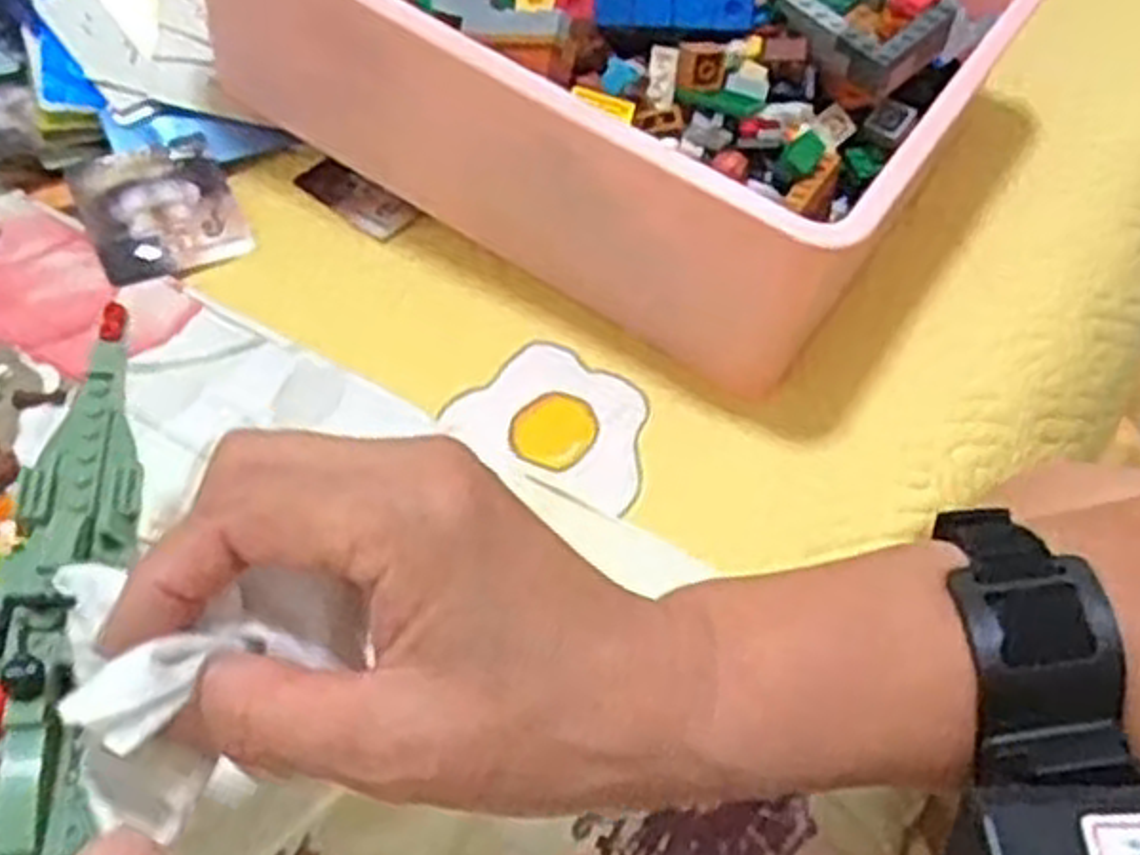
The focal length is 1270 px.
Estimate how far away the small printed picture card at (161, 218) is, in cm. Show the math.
Endpoints: (88, 235), (230, 187)
Actual size ≈ 6.3 cm
Size in pixels = sqrt((230 - 88)^2 + (235 - 187)^2) = 150 px
Distance from the camera = focal length * actual size / size in pixels = 1270 * 6.3 / 150 = 53.3 cm
